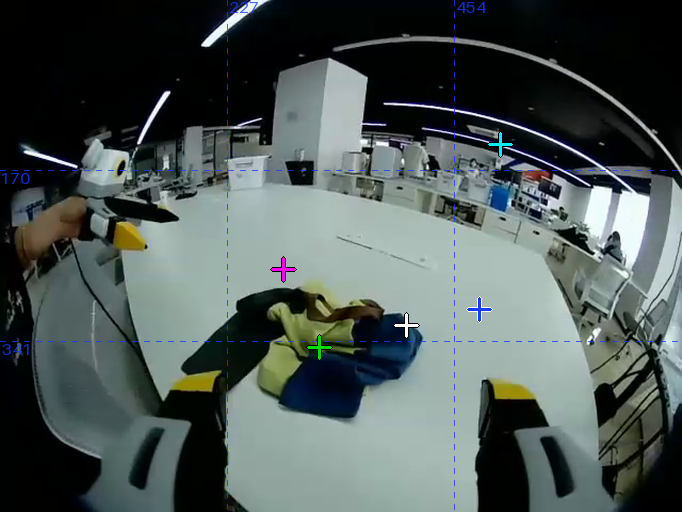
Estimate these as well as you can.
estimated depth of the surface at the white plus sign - 274 millimeters.
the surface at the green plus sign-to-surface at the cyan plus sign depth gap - 4164 millimeters.
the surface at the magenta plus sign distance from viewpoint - 464 millimeters.
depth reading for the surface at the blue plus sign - 394 millimeters.
